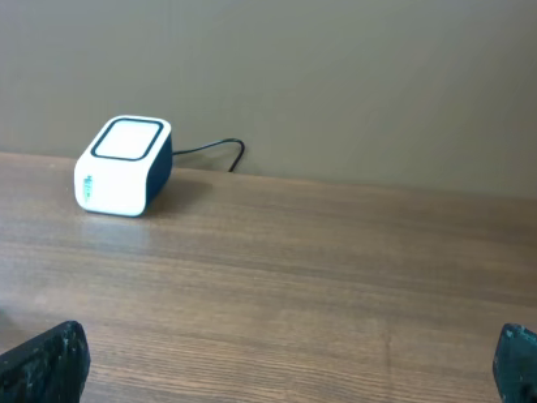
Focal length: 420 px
Would you agree or disagree with calling it a mistake to say the white barcode scanner at (123, 164) is left of the gripper from the camera's view?
(a) disagree (b) agree
Answer:
a
Scanning sideways across the image, starting from which edge, right or left, would the white barcode scanner at (123, 164) turn up sooner?
(a) right (b) left
Answer:
b
